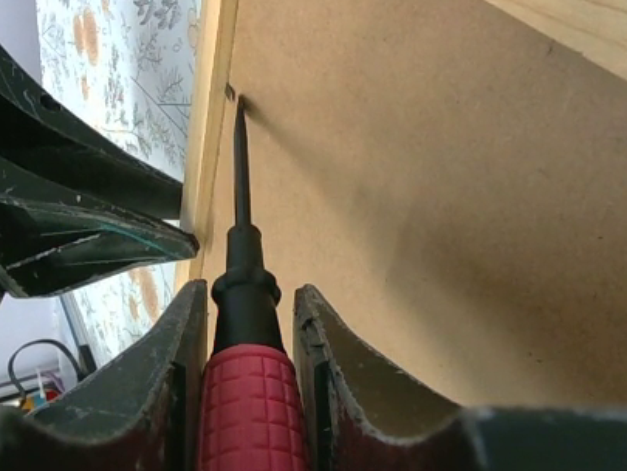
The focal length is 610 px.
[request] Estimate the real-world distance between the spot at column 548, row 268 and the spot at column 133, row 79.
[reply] approx. 0.281 metres
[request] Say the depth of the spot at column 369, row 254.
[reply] approx. 0.163 metres
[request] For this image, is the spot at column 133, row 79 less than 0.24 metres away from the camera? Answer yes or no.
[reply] no
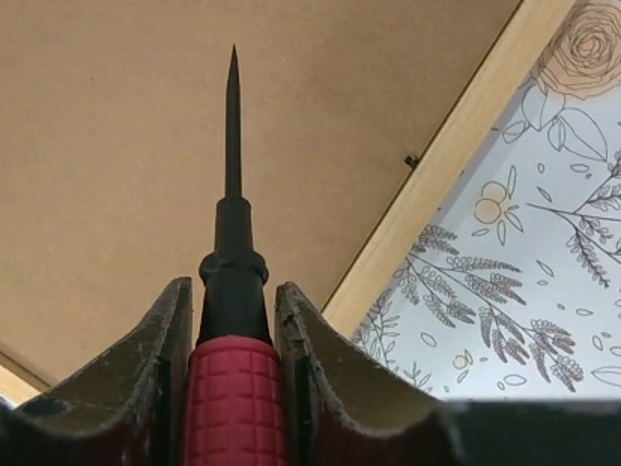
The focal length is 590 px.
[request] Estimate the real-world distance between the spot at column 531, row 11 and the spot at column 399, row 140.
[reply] approx. 0.067 metres
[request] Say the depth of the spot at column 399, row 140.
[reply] approx. 0.244 metres
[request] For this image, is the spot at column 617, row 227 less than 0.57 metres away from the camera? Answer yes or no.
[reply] yes
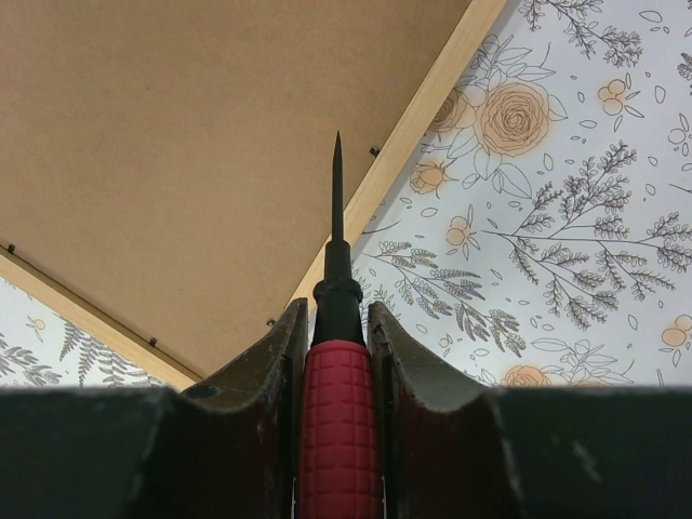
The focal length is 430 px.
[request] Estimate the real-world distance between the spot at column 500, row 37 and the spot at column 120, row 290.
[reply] approx. 0.282 metres
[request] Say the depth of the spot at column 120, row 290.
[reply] approx. 0.288 metres
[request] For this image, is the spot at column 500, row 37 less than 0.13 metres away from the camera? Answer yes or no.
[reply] no
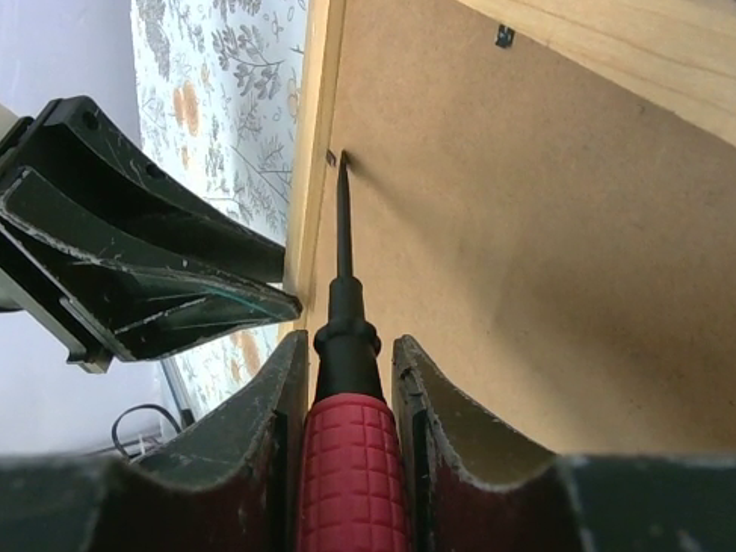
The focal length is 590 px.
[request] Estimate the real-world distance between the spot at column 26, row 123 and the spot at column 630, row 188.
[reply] approx. 0.233 metres
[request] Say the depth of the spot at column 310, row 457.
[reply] approx. 0.109 metres
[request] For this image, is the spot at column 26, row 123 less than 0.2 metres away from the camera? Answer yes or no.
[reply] no
